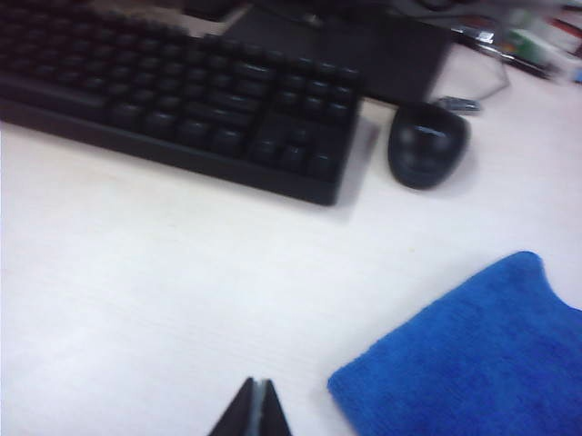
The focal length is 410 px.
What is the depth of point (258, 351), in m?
0.208
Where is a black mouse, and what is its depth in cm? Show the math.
Position in the image: (429, 136)
Endpoints: (390, 135), (459, 158)
Size in pixels = sqrt((459 - 390)**2 + (158 - 135)**2) = 73 px
Real size ~ 5.4 cm
Depth = focal length * real size / size in pixels = 410 * 5.4 / 73 = 30.3 cm
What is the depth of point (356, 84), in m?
0.337
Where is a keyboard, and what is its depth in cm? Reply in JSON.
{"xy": [211, 104], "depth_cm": 30.1}
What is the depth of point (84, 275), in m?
0.226
